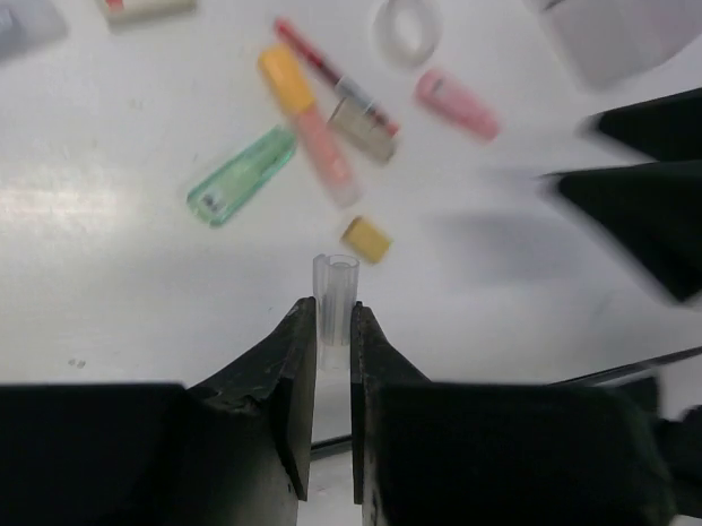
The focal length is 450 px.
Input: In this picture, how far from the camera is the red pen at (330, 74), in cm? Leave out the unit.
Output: 31.7
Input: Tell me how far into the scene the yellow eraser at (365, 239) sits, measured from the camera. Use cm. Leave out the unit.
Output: 33.0
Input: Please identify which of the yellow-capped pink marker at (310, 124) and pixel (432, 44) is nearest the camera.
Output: yellow-capped pink marker at (310, 124)
